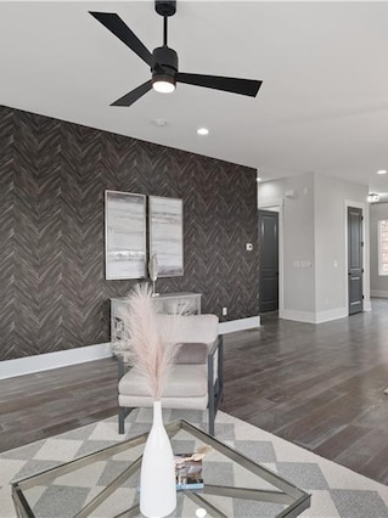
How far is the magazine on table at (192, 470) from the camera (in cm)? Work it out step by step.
Edge pixels: (198, 447), (198, 489)
Real size ≈ 18.1 cm
Size in the image = 489 − 447 = 42 px
Focal length ≈ 370 px
Depth = focal length × real size ÷ size in the image = 370 × 18.1 ÷ 42 = 159.5 cm
